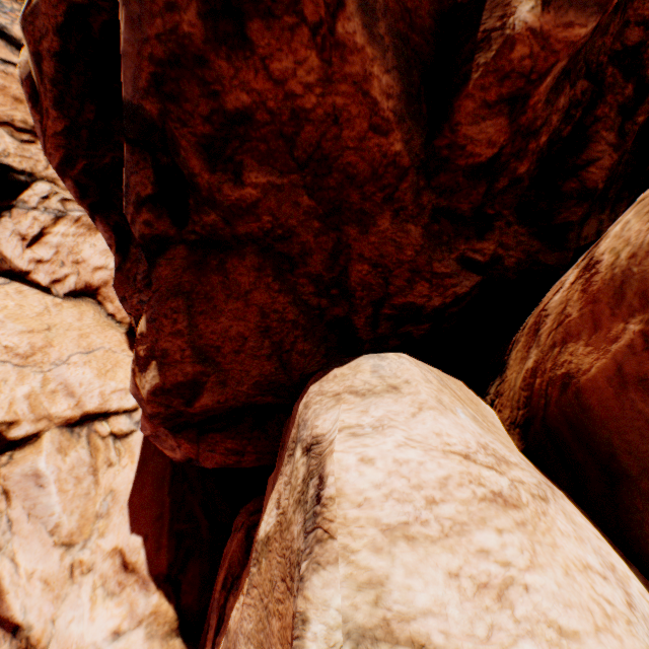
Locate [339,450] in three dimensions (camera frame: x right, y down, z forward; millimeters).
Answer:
(92, 792, 2035)

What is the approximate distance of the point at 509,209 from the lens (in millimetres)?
4559

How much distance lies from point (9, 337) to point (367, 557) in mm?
15758

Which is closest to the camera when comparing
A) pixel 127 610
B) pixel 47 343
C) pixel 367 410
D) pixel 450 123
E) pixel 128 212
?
pixel 367 410

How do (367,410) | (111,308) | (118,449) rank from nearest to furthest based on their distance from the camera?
(367,410) < (118,449) < (111,308)

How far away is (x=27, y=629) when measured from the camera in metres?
7.91

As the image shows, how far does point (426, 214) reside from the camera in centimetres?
430

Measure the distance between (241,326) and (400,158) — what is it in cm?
284

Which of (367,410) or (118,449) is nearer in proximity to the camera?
(367,410)

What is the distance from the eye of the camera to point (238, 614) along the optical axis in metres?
3.25

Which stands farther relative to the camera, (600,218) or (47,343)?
(47,343)

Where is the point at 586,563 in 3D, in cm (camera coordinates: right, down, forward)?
(154, 140, 191)

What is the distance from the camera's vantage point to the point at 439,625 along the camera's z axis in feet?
4.51

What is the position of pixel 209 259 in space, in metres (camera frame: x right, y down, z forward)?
(-1.50, -0.86, 4.24)

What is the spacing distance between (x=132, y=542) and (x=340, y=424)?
9246 millimetres

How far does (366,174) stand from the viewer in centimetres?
355

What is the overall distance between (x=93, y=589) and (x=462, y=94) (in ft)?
40.1

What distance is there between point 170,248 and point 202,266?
418 millimetres

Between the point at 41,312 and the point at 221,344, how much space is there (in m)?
13.8

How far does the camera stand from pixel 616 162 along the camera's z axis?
4625 millimetres

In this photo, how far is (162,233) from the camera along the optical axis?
402cm

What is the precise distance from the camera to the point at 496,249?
4.94 m

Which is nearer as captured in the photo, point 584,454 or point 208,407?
point 584,454
